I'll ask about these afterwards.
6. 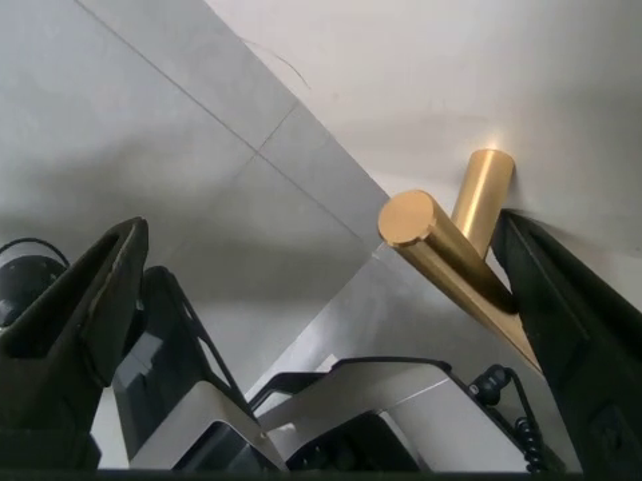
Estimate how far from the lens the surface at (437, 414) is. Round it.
approx. 63 cm

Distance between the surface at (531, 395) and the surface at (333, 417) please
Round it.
approx. 30 cm

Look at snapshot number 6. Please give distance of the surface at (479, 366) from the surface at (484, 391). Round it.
approx. 5 cm

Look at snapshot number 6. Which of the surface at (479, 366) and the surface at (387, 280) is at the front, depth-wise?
the surface at (479, 366)

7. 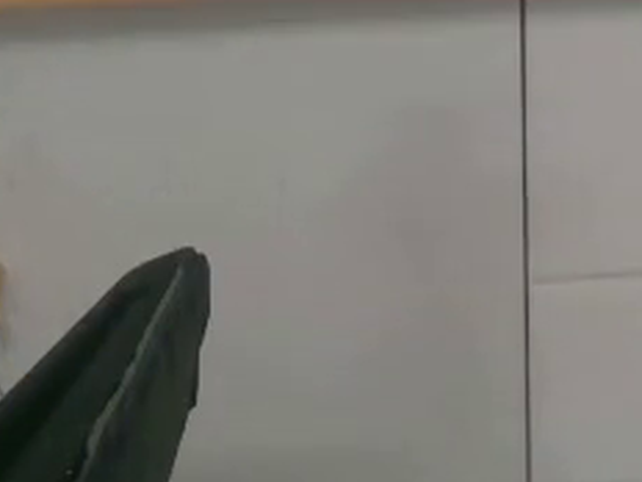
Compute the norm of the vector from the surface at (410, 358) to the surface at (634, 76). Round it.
approx. 25 cm

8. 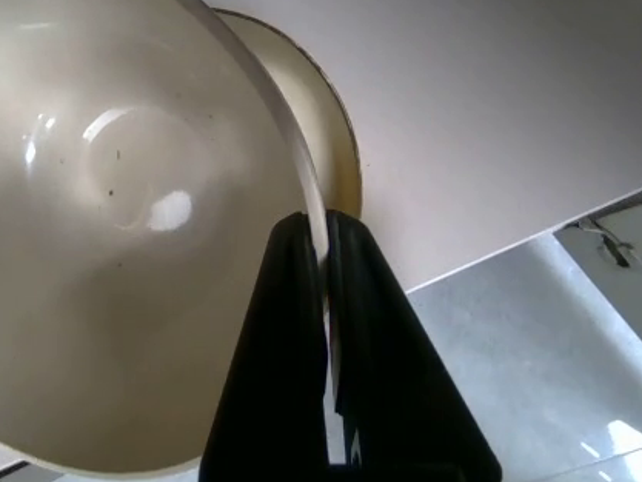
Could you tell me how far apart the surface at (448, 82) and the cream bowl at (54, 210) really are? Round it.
approx. 16 cm

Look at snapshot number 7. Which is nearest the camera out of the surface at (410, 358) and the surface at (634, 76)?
the surface at (634, 76)

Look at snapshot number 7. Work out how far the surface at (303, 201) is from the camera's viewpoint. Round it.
approx. 57 cm

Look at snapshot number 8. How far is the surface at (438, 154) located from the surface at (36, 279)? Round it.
approx. 17 cm

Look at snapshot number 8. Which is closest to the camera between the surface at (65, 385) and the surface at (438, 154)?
the surface at (65, 385)

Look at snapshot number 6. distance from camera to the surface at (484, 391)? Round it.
approx. 70 cm

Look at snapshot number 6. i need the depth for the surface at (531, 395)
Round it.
approx. 68 cm

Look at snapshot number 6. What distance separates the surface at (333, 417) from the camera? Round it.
approx. 71 cm

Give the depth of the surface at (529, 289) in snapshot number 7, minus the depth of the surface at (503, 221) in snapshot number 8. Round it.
38 cm

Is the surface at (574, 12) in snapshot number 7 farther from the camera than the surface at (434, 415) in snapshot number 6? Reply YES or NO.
NO

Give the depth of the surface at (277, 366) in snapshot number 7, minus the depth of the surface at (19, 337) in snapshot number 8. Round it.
46 cm

